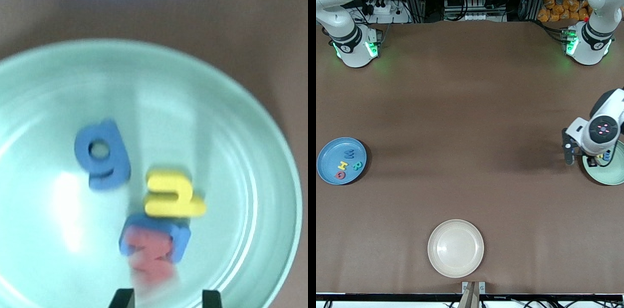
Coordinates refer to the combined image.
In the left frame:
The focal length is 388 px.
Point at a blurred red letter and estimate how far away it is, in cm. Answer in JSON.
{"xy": [154, 270], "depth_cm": 22.9}
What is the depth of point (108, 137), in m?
0.186
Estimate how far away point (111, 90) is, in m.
0.183
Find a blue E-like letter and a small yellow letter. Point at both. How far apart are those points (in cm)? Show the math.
Blue E-like letter: pixel (180, 241), depth ≈ 21.7 cm
Small yellow letter: pixel (174, 196), depth ≈ 21.1 cm
Difference in the image plane ≈ 2.6 cm
Depth difference = 21.7 − 21.1 = 0.6 cm
Straight-line distance = √(difference in the image plane² + depth difference²) = √(2.6² + 0.6²) = 2.7 cm
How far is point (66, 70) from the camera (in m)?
0.167
